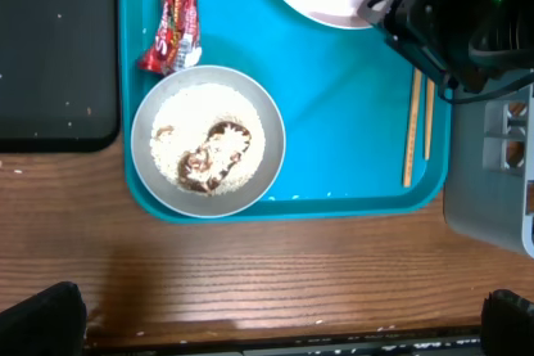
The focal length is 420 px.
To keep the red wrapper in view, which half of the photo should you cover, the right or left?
right
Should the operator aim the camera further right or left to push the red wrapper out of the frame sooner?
right
